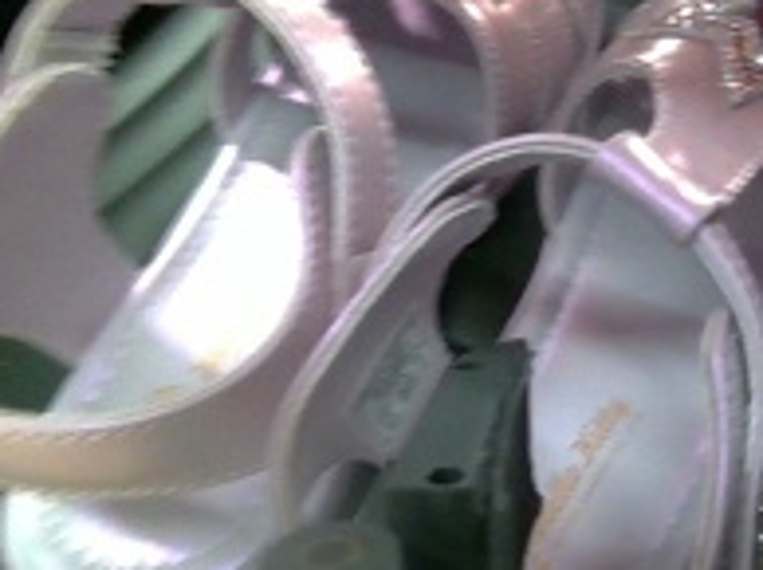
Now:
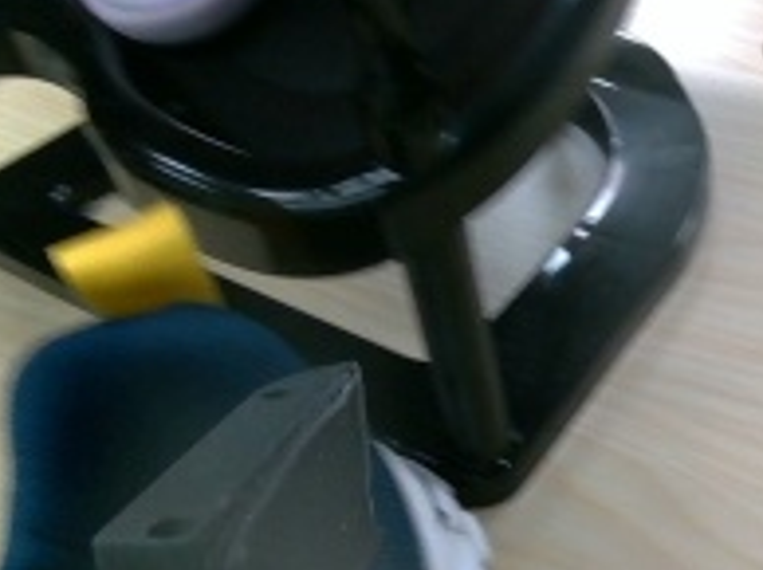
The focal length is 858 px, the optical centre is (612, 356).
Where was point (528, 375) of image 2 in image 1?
out of view
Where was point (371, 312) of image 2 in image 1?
out of view
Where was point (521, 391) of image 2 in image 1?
out of view
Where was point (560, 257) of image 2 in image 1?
out of view
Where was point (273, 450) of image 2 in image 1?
on the gripper
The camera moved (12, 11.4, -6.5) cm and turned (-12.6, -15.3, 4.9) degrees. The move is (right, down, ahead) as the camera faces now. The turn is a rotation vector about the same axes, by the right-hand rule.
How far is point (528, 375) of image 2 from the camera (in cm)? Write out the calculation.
Match in image 1: out of view, so can't triangulate
Depth ≈ 25.5 cm
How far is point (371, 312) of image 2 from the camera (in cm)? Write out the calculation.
Match in image 1: out of view, so can't triangulate
Depth ≈ 29.0 cm
